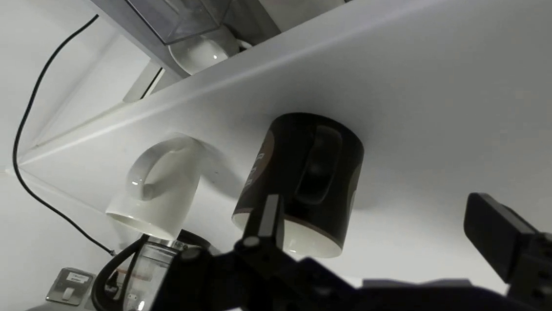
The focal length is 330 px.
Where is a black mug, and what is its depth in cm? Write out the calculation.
Pixel: (285, 161)
Edge pixels: (252, 167), (352, 198)
Apparent span = sqrt((352 - 252)**2 + (198 - 167)**2) = 105 px
Physical span ~ 8.2 cm
Distance = focal length * physical span / apparent span = 330 * 8.2 / 105 = 25.8 cm
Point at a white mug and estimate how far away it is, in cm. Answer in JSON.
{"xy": [183, 191], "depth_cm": 34.0}
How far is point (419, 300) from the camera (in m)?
0.083
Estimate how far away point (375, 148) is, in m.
0.280
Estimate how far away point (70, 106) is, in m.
0.860
